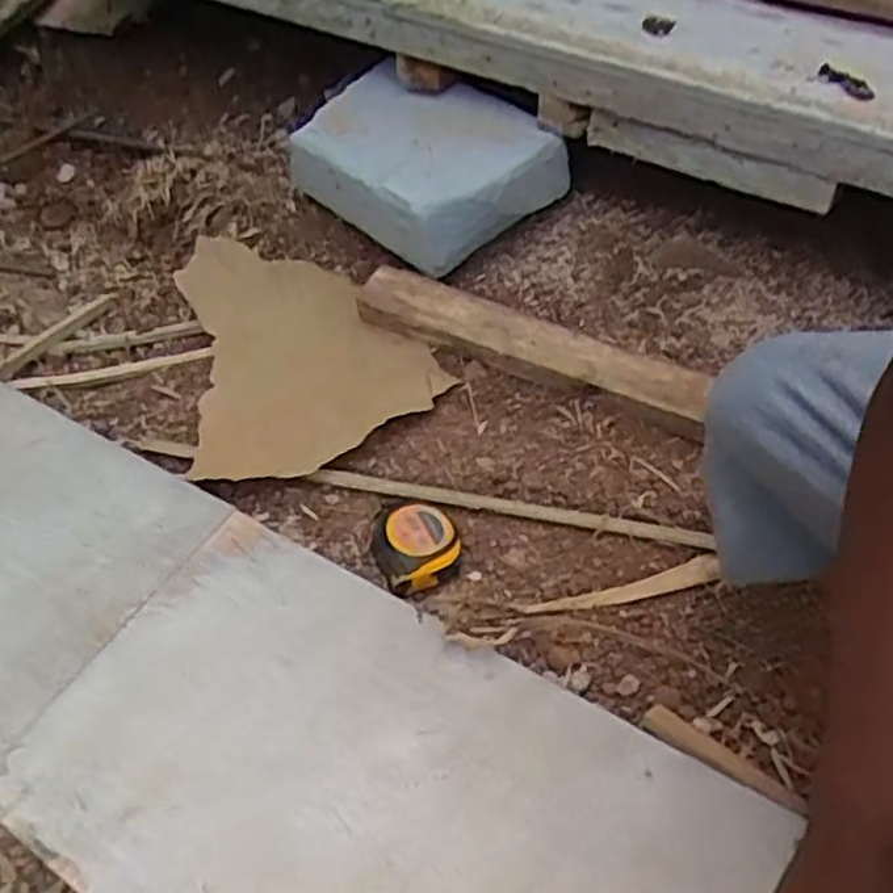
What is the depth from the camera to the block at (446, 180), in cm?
100.9
